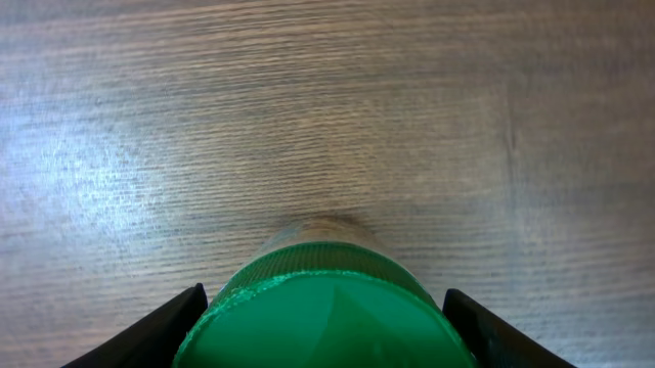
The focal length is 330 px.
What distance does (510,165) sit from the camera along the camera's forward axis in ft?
0.479

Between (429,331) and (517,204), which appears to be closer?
(429,331)

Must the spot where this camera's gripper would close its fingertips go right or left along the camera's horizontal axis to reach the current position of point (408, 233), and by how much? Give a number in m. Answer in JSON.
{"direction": "right", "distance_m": 0.037}

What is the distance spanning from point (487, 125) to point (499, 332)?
0.339 feet

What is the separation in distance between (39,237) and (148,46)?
9.8 cm

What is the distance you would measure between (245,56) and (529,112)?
5.05 inches

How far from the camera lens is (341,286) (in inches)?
2.42

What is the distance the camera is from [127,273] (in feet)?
0.481

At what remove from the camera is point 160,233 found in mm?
146

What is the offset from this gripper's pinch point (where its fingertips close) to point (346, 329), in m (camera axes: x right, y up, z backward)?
(0.004, 0.007, 0.033)

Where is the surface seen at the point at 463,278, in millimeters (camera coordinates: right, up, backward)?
(61, -42, -146)

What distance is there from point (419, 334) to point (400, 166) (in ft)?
0.305

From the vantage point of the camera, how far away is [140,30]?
5.75 inches

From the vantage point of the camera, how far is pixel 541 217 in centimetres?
14.6

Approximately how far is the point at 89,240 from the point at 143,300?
0.036m

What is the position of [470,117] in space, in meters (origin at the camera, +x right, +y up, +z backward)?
(0.064, 0.029, -0.146)

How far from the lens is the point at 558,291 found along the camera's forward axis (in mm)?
146

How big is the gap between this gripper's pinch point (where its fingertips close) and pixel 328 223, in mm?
51

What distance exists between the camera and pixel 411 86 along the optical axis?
5.74 inches

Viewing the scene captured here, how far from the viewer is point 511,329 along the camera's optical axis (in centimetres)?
6.9

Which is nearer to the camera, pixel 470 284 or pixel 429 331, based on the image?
pixel 429 331

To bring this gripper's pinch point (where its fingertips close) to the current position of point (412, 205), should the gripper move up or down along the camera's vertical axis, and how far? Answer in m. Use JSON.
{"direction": "up", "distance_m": 0.025}

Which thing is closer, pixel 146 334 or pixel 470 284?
pixel 146 334

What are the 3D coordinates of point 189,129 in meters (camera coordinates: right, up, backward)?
(-0.059, 0.024, -0.146)

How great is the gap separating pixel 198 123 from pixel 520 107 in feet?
0.468
